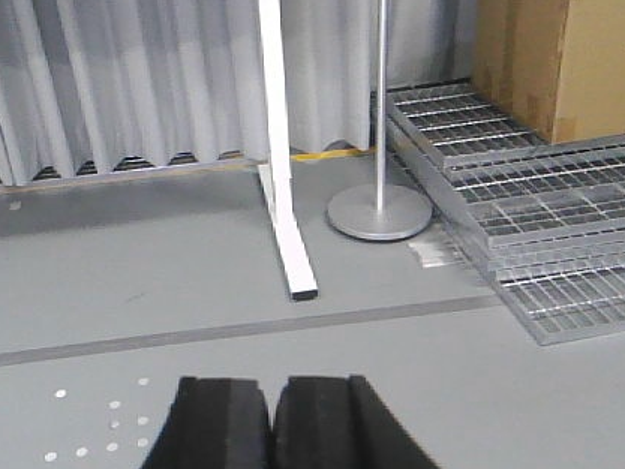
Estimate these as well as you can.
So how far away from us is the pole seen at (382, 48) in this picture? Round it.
175 centimeters
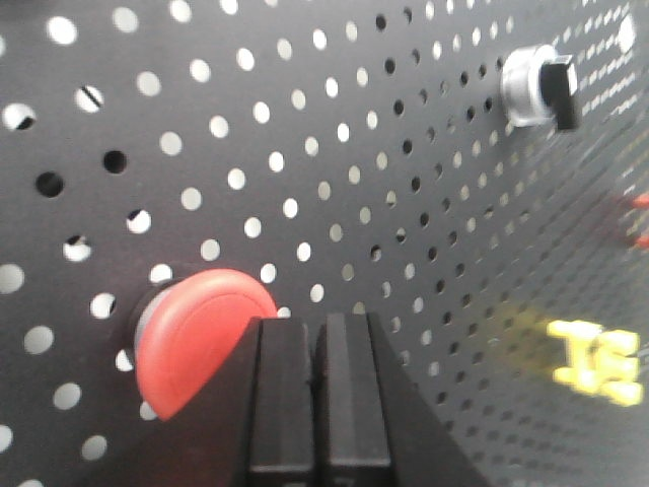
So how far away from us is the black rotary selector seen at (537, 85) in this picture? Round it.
23 centimeters
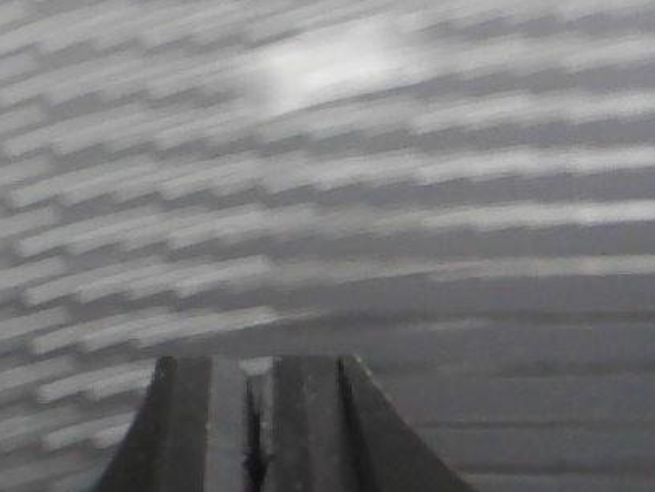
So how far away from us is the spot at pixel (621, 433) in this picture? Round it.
25 centimeters
